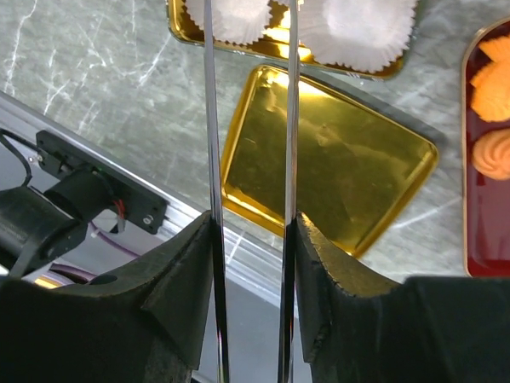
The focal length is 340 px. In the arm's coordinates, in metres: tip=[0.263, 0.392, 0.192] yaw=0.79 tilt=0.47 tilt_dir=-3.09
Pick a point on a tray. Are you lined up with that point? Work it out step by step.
Tray: at (363, 165)
Where the gripper would land: (333, 96)
Gap right in the picture ≈ 0.033 m
Gap up in the picture ≈ -0.062 m
Picture right, in the arm's axes = (cos(yaw), sin(yaw)) = (cos(0.79), sin(0.79)) = (0.704, 0.710)
Picture up, in the arm's axes = (-sin(yaw), cos(yaw)) = (-0.710, 0.704)
Move = gap right × picture right + gap up × picture up = 0.033 × (0.704, 0.710) + (-0.062) × (-0.710, 0.704) = (0.067, -0.020) m
New position = tip + move = (0.263, 0.392) + (0.067, -0.020) = (0.330, 0.372) m
Length of the move = √(0.067² + (-0.020)²) = 0.070 m
Lined up (within 0.02 m)? 0.070 ≥ 0.02, so no
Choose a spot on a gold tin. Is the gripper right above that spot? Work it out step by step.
Gold tin: at (272, 46)
Where the gripper would land: (333, 96)
Gap right in the picture ≈ -0.044 m
Gap up in the picture ≈ 0.043 m
Picture right, in the arm's axes = (cos(yaw), sin(yaw)) = (cos(0.79), sin(0.79)) = (0.704, 0.710)
Picture up, in the arm's axes = (-sin(yaw), cos(yaw)) = (-0.710, 0.704)
Move = gap right × picture right + gap up × picture up = -0.044 × (0.704, 0.710) + 0.043 × (-0.710, 0.704) = (-0.062, -0.001) m
New position = tip + move = (0.263, 0.392) + (-0.062, -0.001) = (0.201, 0.391) m
Length of the move = √((-0.062)² + (-0.001)²) = 0.062 m
Lined up (within 0.02 m)? 0.062 ≥ 0.02, so no
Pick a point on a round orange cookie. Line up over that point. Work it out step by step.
Round orange cookie: at (502, 153)
Where the gripper would land: (333, 96)
Gap right in the picture ≈ 0.133 m
Gap up in the picture ≈ -0.025 m
Picture right, in the arm's axes = (cos(yaw), sin(yaw)) = (cos(0.79), sin(0.79)) = (0.704, 0.710)
Picture up, in the arm's axes = (-sin(yaw), cos(yaw)) = (-0.710, 0.704)
Move = gap right × picture right + gap up × picture up = 0.133 × (0.704, 0.710) + (-0.025) × (-0.710, 0.704) = (0.111, 0.077) m
New position = tip + move = (0.263, 0.392) + (0.111, 0.077) = (0.374, 0.469) m
Length of the move = √(0.111² + 0.077²) = 0.135 m
Already lined up (within 0.02 m)? 0.135 ≥ 0.02, so no
